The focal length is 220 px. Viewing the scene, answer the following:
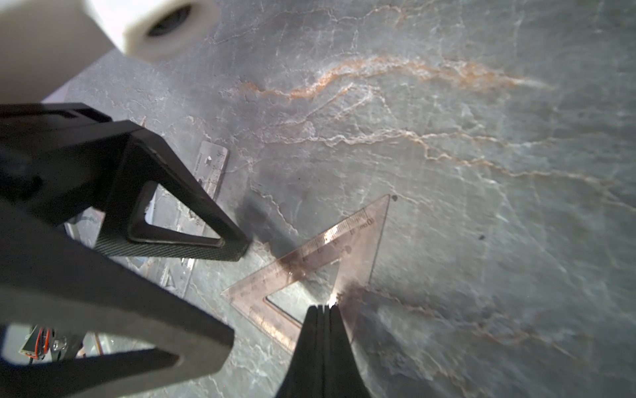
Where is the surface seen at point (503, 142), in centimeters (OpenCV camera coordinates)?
(7.2, -1.9, 8.7)

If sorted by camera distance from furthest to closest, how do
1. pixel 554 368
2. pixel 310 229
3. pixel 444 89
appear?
1. pixel 310 229
2. pixel 444 89
3. pixel 554 368

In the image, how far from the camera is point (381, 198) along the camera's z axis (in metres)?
0.106

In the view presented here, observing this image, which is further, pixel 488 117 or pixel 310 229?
pixel 310 229

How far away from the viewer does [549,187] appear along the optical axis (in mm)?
79

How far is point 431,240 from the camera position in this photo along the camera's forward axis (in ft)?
0.309

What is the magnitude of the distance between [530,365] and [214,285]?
0.161m

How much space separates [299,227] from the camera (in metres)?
0.125

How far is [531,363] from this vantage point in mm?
75

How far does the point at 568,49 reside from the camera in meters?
0.082

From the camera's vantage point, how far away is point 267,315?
0.418ft

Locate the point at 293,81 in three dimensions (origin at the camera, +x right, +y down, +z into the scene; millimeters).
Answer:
(-16, -67, 142)

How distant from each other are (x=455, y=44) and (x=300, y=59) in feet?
0.283

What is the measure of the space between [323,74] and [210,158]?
10.2cm

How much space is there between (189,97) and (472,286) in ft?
0.771

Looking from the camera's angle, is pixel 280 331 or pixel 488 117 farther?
pixel 280 331

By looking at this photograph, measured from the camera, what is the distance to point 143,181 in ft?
0.360

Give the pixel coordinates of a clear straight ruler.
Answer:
[213,162]
